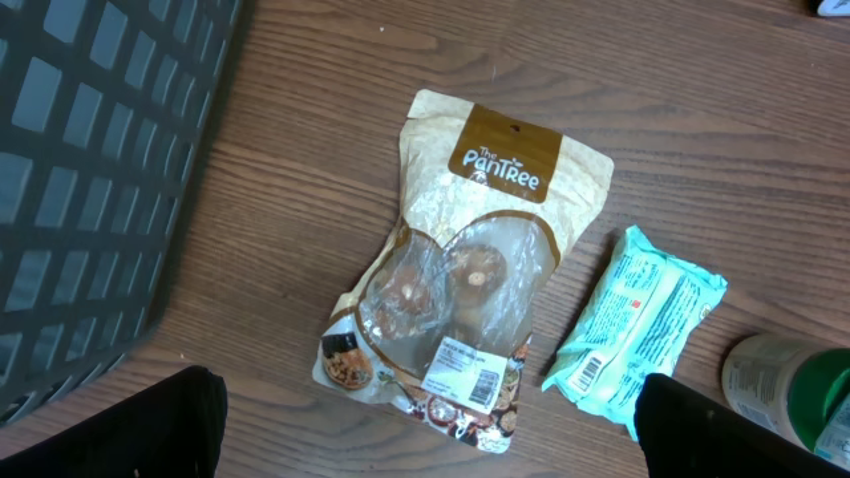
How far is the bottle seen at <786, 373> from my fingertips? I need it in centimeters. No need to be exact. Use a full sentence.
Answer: The Euclidean distance from the gripper fingertips to the bottle seen at <786, 373> is 27 centimeters.
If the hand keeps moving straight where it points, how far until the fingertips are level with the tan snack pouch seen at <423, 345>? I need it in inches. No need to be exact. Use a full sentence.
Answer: For the fingertips to be even with the tan snack pouch seen at <423, 345>, the arm must advance 6 inches.
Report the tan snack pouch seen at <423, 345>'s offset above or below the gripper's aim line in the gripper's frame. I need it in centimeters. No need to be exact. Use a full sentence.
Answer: In the gripper's own frame, the vertical correction needed to align with the tan snack pouch seen at <423, 345> is 11 centimeters down.
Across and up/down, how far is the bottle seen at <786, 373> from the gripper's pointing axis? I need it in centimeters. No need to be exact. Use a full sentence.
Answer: Aligning the claw with the bottle seen at <786, 373> in the gripper's frame takes 22 centimeters right and 11 centimeters down.
